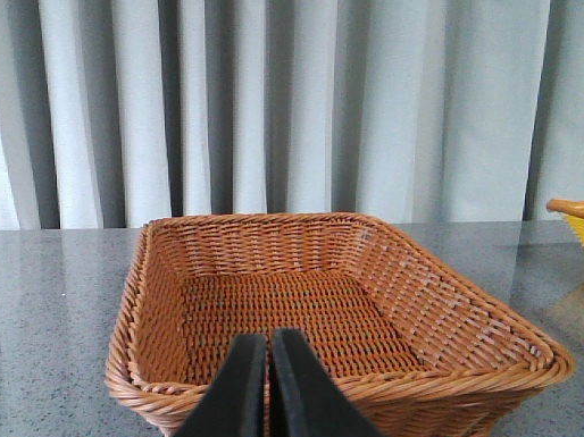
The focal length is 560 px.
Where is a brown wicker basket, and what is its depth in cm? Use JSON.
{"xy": [333, 324], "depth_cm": 45.5}
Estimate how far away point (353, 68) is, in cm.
75.5
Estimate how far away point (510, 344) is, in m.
0.331
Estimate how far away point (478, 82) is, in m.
0.766
